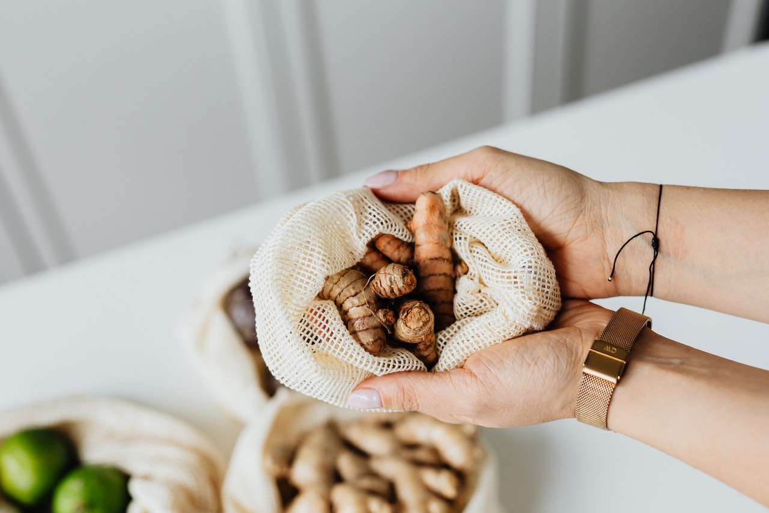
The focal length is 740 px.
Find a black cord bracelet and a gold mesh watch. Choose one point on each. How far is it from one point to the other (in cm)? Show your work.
Black cord bracelet: at (655, 249), depth: about 37.5 cm
Gold mesh watch: at (607, 367), depth: about 32.4 cm
Gap across the image: about 6.6 cm
Depth gap = 37.5 - 32.4 = 5.1 cm
Straight-line distance = sqrt(gap across the image^2 + depth gap^2) = sqrt(6.6^2 + 5.1^2) = 8.3 cm
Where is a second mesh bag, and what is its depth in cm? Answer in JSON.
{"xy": [342, 243], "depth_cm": 34.2}
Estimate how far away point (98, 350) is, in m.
0.49
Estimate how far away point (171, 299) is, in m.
0.52
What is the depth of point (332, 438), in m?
0.44
